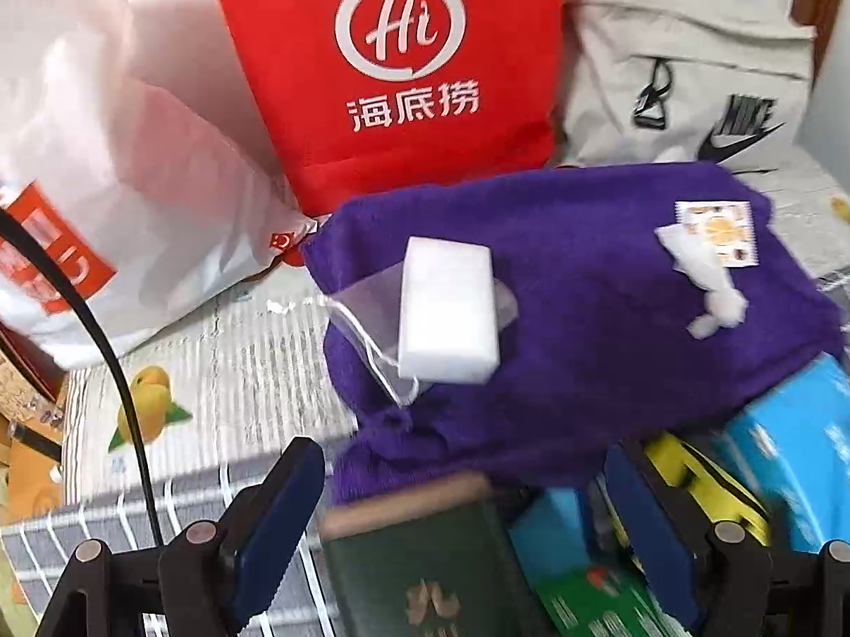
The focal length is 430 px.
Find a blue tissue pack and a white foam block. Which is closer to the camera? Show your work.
Blue tissue pack: pixel (807, 445), depth: about 17.2 cm
White foam block: pixel (446, 331), depth: about 22.9 cm
Comparison: 17.2 < 22.9
Closer to the camera: blue tissue pack
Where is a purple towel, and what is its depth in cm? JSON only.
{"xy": [599, 356], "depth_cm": 26.6}
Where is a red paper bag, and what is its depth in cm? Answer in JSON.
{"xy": [392, 6], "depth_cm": 21.6}
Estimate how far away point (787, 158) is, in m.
0.390
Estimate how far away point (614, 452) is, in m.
0.106
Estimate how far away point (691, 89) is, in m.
0.290
